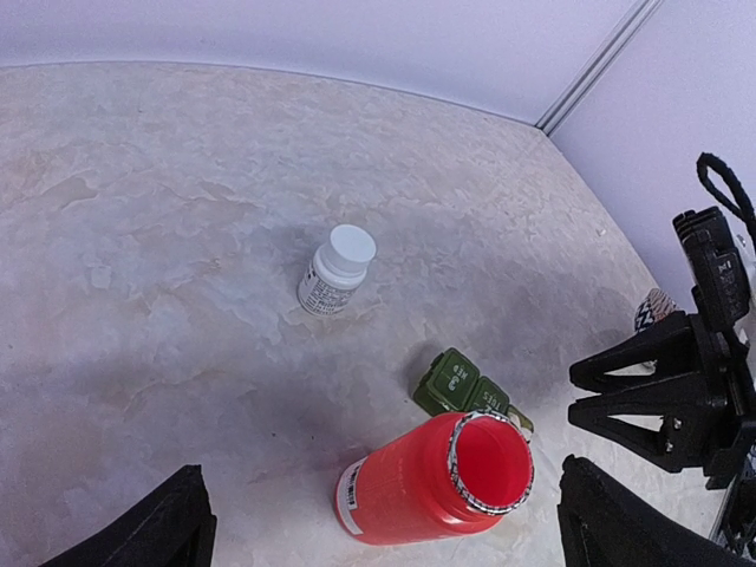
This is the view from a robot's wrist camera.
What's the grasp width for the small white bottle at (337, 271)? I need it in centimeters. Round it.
roughly 3cm

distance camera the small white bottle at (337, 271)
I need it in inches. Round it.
roughly 9in

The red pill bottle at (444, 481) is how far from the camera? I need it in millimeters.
roughly 133mm

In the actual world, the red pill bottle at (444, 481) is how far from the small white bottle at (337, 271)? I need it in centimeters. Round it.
roughly 14cm

